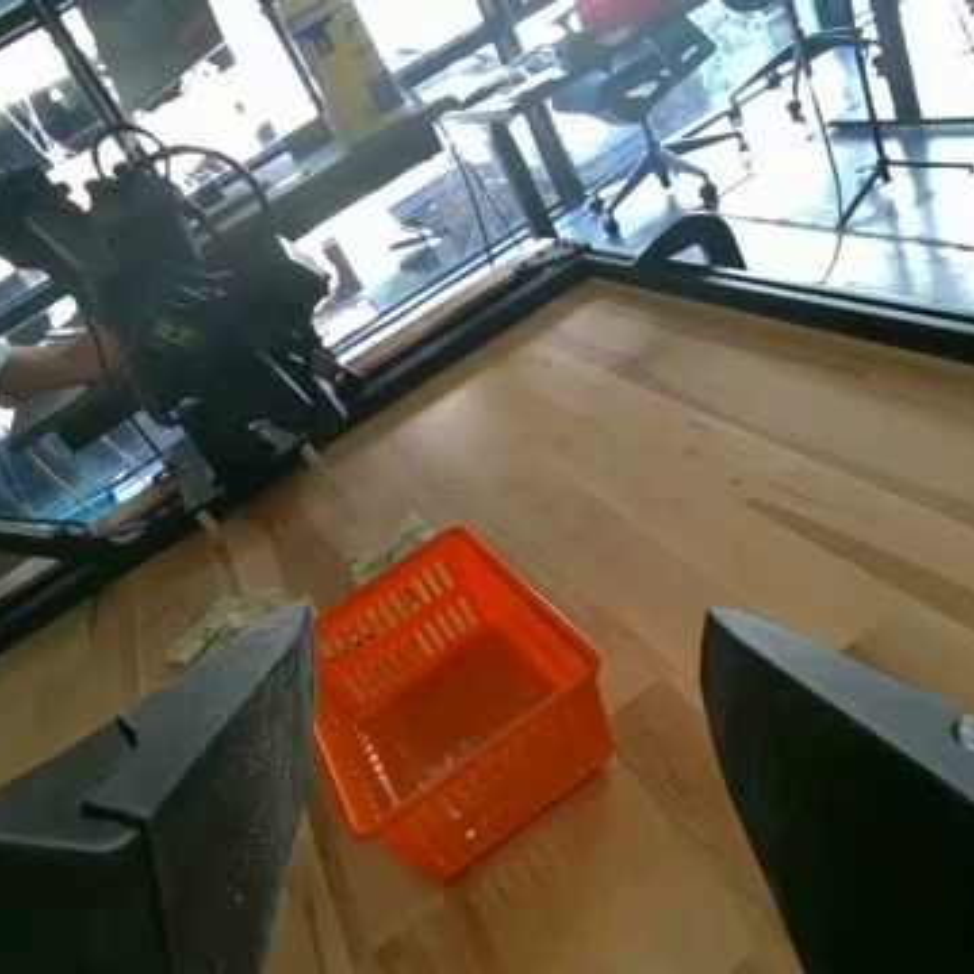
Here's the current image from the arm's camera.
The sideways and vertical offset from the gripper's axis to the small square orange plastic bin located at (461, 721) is 0.1in to the right and 7.7in down.
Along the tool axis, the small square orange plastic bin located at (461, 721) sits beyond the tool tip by 10.2in.
